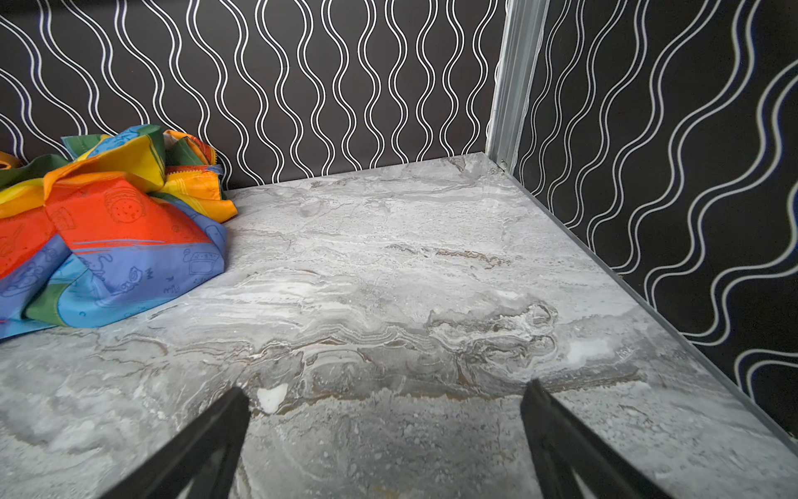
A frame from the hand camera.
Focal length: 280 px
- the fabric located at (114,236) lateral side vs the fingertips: left
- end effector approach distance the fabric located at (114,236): 15 cm
